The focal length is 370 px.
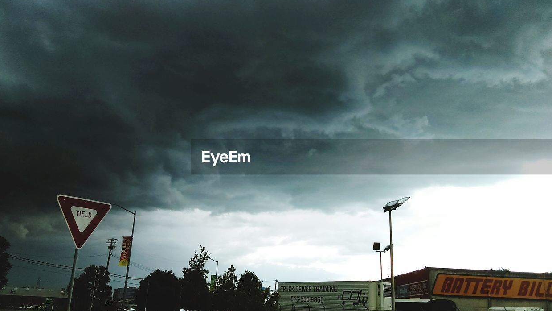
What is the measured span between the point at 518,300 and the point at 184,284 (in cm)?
5402

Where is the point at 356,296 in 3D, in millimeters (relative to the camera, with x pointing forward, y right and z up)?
(34649, 7467, -13070)

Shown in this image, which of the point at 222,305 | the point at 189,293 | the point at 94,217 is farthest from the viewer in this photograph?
the point at 189,293

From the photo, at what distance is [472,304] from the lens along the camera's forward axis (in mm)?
46409

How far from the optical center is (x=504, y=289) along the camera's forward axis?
4672 cm

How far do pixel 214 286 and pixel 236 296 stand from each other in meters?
25.8

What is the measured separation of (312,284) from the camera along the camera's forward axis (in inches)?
1614

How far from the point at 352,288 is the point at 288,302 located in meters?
11.6

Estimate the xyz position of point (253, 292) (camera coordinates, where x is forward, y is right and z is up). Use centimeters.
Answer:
(3447, -211, -1271)

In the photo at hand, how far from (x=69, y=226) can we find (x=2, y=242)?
277 feet

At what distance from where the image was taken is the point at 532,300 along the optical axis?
154 ft

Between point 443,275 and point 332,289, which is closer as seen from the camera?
point 332,289

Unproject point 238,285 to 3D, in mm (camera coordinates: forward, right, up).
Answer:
(38840, -3917, -13531)

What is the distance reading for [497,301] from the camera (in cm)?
4650

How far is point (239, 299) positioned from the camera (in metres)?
33.8

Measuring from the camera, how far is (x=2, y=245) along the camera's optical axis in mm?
72162

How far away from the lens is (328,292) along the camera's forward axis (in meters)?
38.4

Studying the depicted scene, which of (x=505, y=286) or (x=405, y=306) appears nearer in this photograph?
(x=405, y=306)

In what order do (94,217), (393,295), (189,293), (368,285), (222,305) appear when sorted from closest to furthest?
1. (94,217)
2. (393,295)
3. (368,285)
4. (222,305)
5. (189,293)

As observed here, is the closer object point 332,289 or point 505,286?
point 332,289

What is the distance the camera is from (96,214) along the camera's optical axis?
616cm

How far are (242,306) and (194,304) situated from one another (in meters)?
45.8

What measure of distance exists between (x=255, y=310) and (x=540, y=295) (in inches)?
1501
